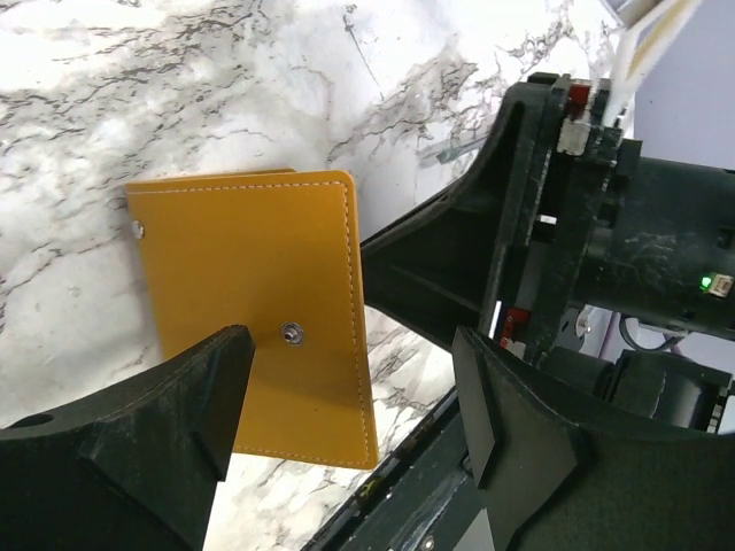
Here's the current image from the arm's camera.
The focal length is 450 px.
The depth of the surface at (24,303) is 14.6 cm.
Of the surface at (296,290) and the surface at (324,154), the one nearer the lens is the surface at (296,290).
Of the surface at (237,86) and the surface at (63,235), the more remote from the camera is the surface at (237,86).
